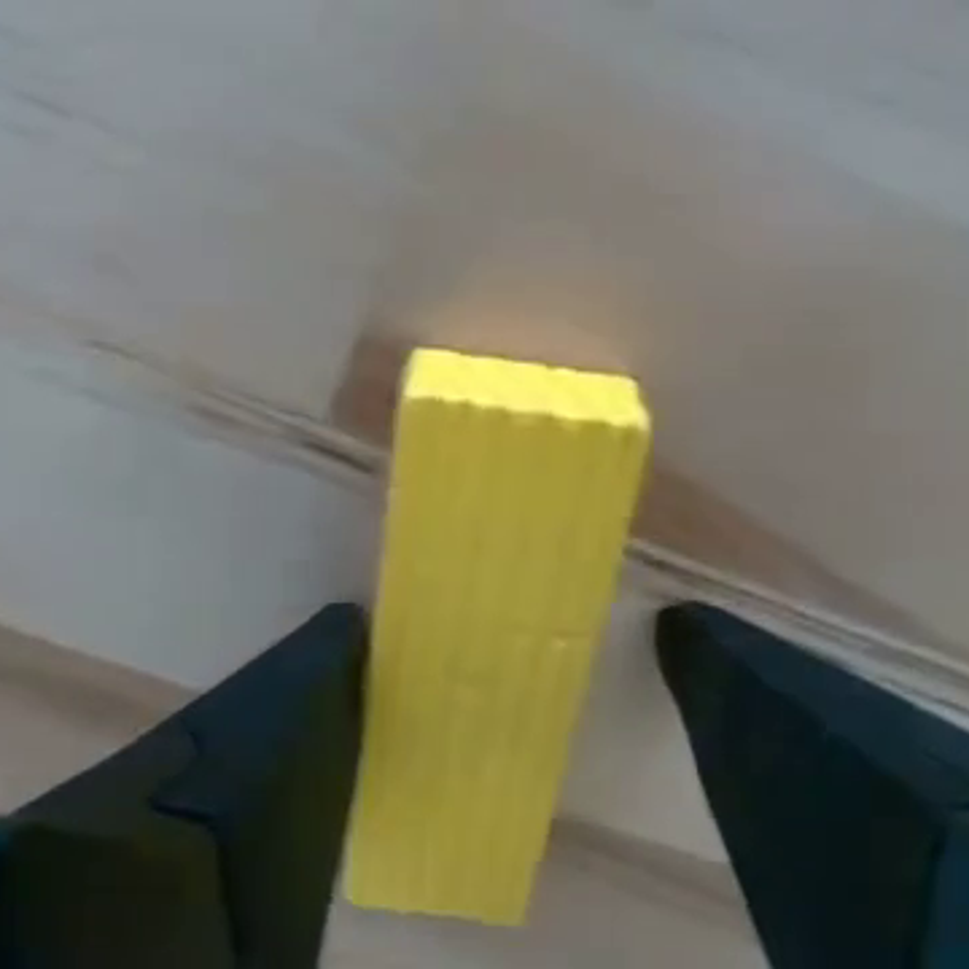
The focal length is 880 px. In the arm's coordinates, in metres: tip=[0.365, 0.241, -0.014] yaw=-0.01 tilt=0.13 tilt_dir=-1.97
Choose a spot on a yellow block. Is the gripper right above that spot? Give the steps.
Yellow block: pixel (520, 432)
Spot straight below the gripper: (540, 634)
Gap right in the picture ~ -0.004 m
Gap up in the picture ~ 0.036 m
Picture right, in the arm's axes = (cos(yaw), sin(yaw)) = (cos(-0.01), sin(-0.01)) = (1.000, -0.010)
Picture up, in the arm's axes = (-sin(yaw), cos(yaw)) = (0.010, 1.000)
Move = gap right * picture right + gap up * picture up = -0.004 * (1.000, -0.010) + 0.036 * (0.010, 1.000) = (-0.004, 0.036) m
New position = tip + move = (0.365, 0.241) + (-0.004, 0.036) = (0.361, 0.277) m
Distance to move = sqrt((-0.004)**2 + 0.036**2) = 0.036 m
Lined up (within 0.02 m)? 0.036 >= 0.02, so no
